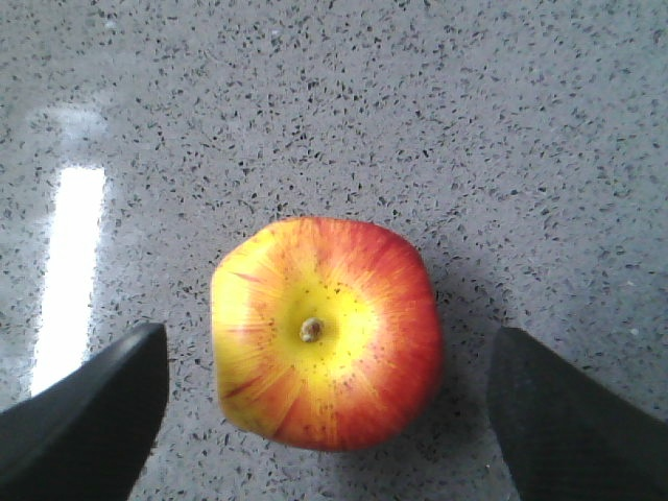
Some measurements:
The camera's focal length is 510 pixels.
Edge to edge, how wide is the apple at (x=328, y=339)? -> 2.3 inches.
